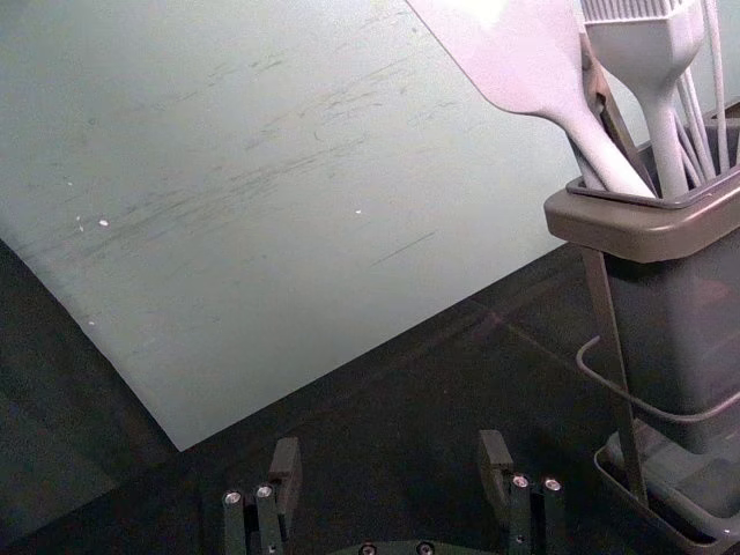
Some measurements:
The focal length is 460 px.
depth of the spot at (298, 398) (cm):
52.5
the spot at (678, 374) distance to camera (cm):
24.9
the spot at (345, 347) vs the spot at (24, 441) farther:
spot at (345, 347)
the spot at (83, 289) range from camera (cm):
60.1
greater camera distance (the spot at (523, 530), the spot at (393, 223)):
spot at (393, 223)
